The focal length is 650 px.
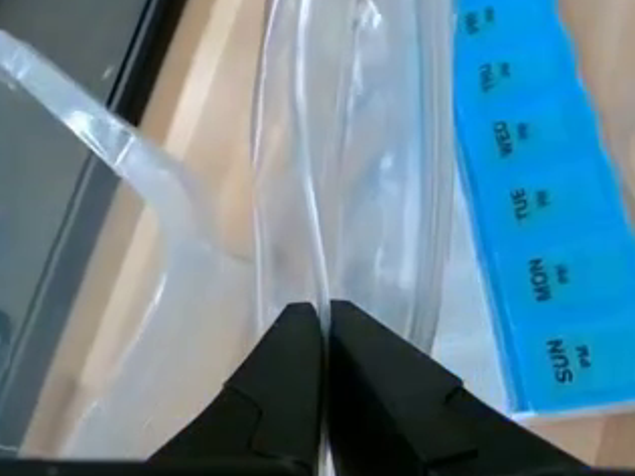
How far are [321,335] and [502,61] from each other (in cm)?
19.2

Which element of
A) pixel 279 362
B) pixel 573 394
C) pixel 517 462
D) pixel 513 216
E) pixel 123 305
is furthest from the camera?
pixel 123 305

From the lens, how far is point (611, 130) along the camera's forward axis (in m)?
0.255

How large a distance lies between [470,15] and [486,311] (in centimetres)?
12.0

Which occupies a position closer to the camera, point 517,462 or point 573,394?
point 517,462

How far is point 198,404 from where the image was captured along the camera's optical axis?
12.78 inches

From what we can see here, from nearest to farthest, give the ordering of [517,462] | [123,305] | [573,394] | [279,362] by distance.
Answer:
[517,462]
[279,362]
[573,394]
[123,305]

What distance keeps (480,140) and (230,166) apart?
158 millimetres

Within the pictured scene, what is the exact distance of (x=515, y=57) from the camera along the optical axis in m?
0.251

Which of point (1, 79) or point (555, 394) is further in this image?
point (1, 79)

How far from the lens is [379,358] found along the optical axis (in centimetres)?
8.4

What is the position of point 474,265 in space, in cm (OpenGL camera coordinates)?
(5.4, -0.9, -23.5)

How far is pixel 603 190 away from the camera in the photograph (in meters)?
0.221

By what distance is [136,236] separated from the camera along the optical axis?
0.391 meters

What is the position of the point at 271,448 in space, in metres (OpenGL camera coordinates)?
(-0.004, -0.020, -0.061)

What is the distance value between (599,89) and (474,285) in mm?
96

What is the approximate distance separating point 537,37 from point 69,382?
0.315 meters

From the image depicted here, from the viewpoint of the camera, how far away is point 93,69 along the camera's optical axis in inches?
91.40

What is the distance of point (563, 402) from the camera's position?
209mm

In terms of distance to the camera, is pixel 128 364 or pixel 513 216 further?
pixel 128 364

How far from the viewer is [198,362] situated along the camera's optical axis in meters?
0.332

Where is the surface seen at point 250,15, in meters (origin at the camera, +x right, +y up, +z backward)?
(-0.041, 0.135, -0.392)

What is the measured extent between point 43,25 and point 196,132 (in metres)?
2.687
